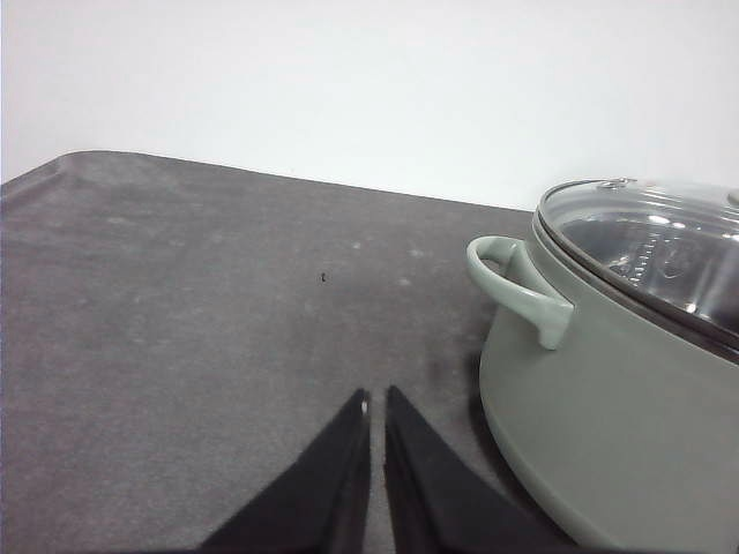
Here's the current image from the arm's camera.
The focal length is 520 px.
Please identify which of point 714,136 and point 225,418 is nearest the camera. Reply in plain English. Point 225,418, by the look of it.
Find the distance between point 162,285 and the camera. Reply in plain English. Point 162,285 sits about 42.6cm away.
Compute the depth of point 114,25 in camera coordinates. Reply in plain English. The camera is 63.8cm from point 114,25.
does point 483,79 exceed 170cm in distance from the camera No
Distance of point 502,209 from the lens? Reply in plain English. Roughly 75.8cm from the viewpoint.
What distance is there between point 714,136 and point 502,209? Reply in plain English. Close to 30.0cm.
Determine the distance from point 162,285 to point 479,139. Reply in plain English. ~46.5cm
